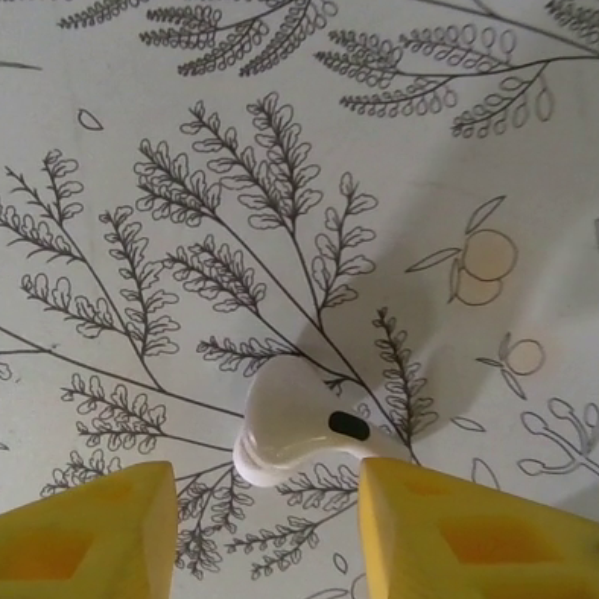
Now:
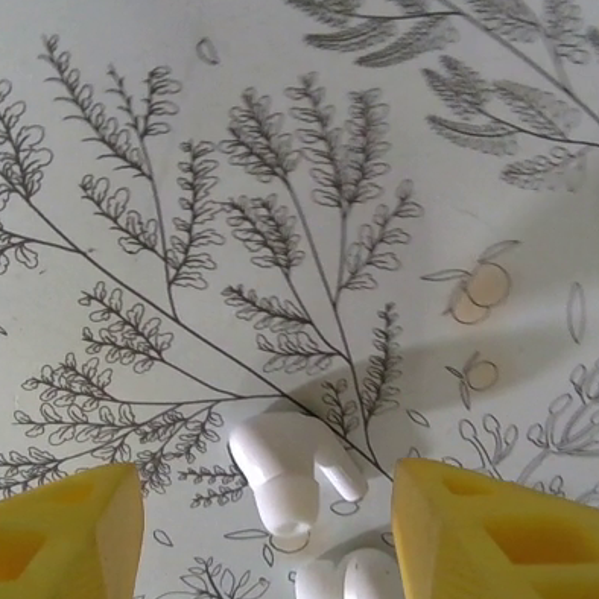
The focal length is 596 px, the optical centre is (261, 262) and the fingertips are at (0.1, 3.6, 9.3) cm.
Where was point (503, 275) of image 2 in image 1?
[503, 239]
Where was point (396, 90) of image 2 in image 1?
[293, 86]
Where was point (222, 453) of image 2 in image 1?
[263, 515]
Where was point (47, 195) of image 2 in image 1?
out of view
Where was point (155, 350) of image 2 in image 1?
[153, 426]
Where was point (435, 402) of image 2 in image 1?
[480, 401]
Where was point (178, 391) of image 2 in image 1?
[192, 462]
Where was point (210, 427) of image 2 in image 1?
[239, 491]
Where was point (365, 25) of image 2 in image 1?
[234, 34]
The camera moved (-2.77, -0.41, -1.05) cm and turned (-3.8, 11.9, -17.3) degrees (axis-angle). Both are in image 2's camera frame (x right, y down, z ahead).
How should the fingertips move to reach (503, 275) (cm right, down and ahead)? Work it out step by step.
Same point in image 1: (503, 239)
Lens distortion: small
With the camera's turn undone = (503, 239) rotated by (3.8, -11.9, 17.3) degrees = (372, 253)
Shift in x = 372 - 503 = -131 px
Pixels from centre = 372 - 261 = 111 px
Depth = (focal length * move right - pixels from centre * move ahead) / shift = (596 * (-2.77) - 111 * (-1.05)) / (-131) = (-1650.92 - (-116.55)) / (-131) = -1534.37 / (-131) = 11.7 cm
Right of the camera = (x - centre x) * depth / focal length = (503 - 261) * 11.7 / 596 = 4.8 cm
Down from the camera = (y - centre y) * depth / focal length = (275 - 262) * 11.7 / 596 = 0.3 cm
Offset = (right, down, depth) - fingertips = (4.8, 0.3, 11.7) - (0.1, 3.6, 9.3) = (4.7, -3.3, 2.4) cm
Between the fingers? no
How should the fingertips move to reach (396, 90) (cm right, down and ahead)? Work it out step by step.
Same point in image 1: (293, 86)
Lens distortion: small
With the camera's turn undone = (293, 86) rotated by (3.8, -11.9, 17.3) degrees = (228, 42)
Shift in x = 228 - 396 = -168 px
Pixels from centre = 228 - 261 = -33 px
Depth = (focal length * move right - pixels from centre * move ahead) / shift = (596 * (-2.77) - (-33) * (-1.05)) / (-168) = (-1650.92 - 34.65) / (-168) = -1685.57 / (-168) = 10.0 cm
Right of the camera = (x - centre x) * depth / focal length = (396 - 261) * 10.0 / 596 = 2.3 cm
Down from the camera = (y - centre y) * depth / focal length = (90 - 262) * 10.0 / 596 = -2.9 cm
Offset = (right, down, depth) - fingertips = (2.3, -2.9, 10.0) - (0.1, 3.6, 9.3) = (2.2, -6.5, 0.7) cm
Between the fingers? no
